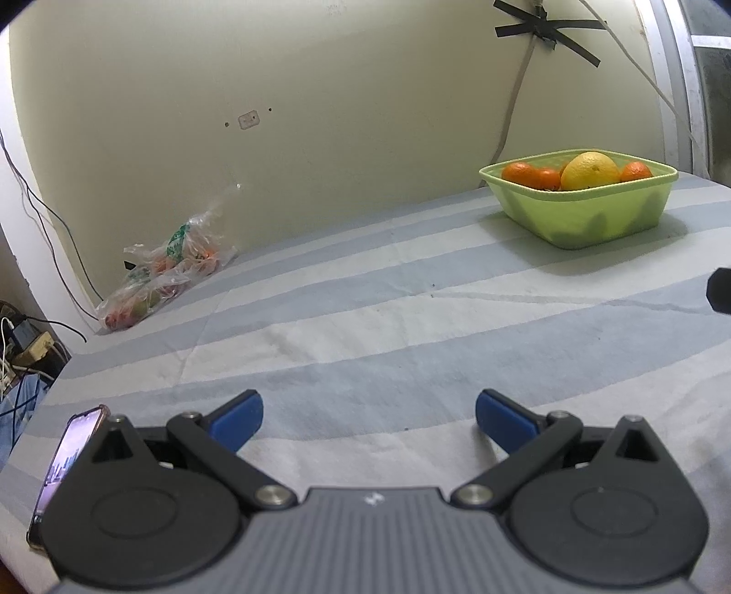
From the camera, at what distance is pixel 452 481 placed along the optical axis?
131mm

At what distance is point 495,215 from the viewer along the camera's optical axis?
1.179ft

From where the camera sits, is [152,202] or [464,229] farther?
[152,202]

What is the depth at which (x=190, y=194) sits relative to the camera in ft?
1.68

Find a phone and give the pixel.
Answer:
(63, 465)

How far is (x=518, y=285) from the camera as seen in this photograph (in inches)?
9.03

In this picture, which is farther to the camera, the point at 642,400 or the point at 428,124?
the point at 428,124

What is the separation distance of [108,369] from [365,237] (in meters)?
0.38

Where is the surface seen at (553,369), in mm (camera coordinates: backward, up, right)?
(-160, -29, 95)

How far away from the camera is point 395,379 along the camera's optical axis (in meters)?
0.19

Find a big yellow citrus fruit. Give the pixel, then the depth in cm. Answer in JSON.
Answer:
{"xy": [589, 170], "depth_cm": 23.8}

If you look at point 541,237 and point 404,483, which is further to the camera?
point 541,237

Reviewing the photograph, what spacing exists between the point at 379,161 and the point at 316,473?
18.33 inches

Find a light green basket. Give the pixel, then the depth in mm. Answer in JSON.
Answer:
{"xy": [589, 218], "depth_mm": 219}

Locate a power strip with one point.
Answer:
(36, 348)

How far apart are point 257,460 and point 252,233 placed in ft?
1.53

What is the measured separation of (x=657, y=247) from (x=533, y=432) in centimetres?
24.0

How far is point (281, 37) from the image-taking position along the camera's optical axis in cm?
37.9

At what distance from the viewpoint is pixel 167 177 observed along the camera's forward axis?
492mm

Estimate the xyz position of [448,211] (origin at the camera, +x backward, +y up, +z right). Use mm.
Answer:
(-423, 134, 97)

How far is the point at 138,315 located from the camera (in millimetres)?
443
